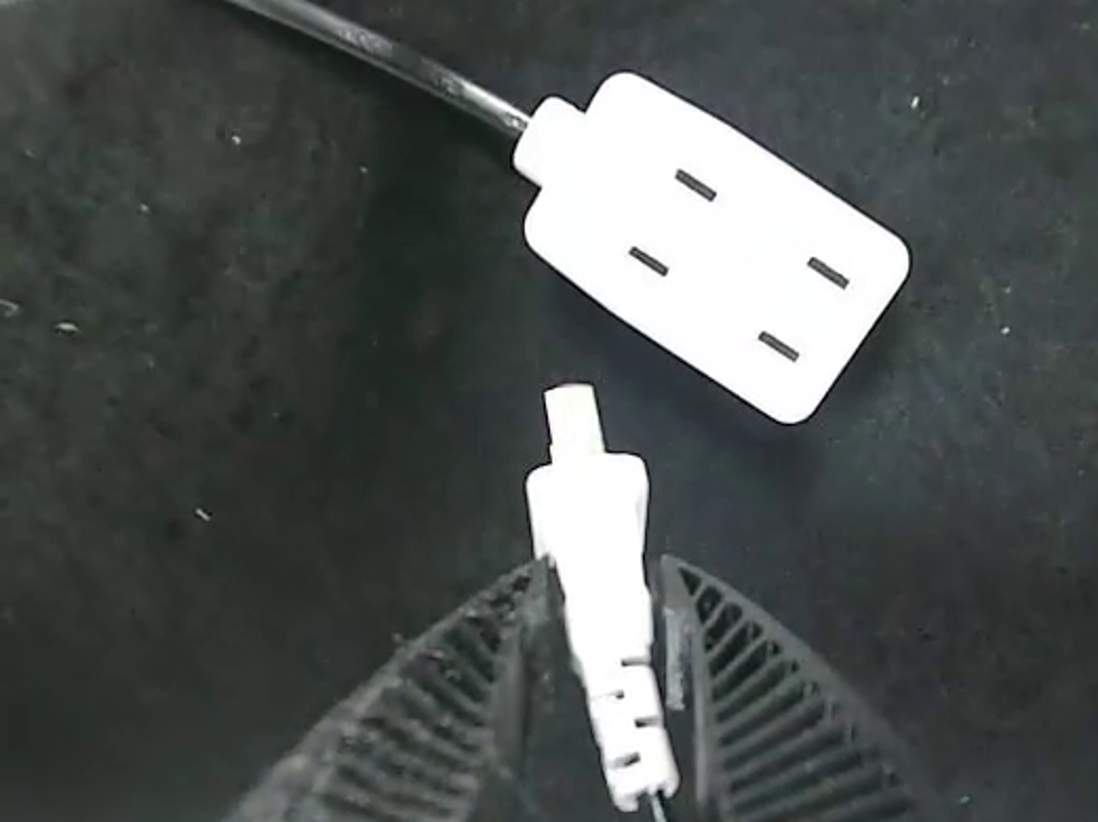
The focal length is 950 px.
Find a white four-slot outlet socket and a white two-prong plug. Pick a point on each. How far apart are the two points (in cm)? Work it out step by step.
White four-slot outlet socket: at (717, 245), depth: about 13.0 cm
White two-prong plug: at (595, 540), depth: about 12.3 cm
Gap across the image: about 4.3 cm
Depth gap = 13.0 - 12.3 = 0.7 cm
Total distance = sqrt(gap across the image^2 + depth gap^2) = sqrt(4.3^2 + 0.7^2) = 4.4 cm
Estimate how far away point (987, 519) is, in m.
0.156
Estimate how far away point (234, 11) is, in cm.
14.3
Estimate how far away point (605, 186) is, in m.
0.130
